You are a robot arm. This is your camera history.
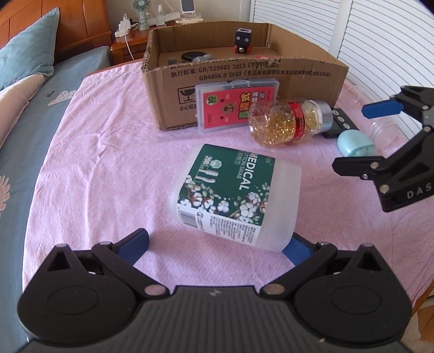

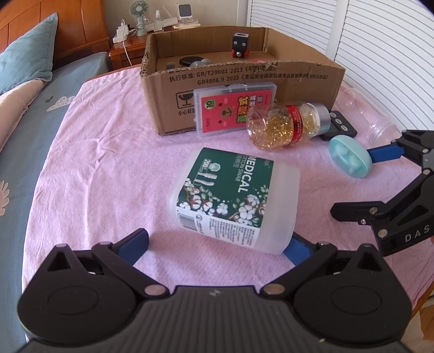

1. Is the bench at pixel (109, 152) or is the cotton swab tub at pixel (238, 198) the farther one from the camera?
bench
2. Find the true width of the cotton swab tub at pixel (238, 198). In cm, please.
8.0
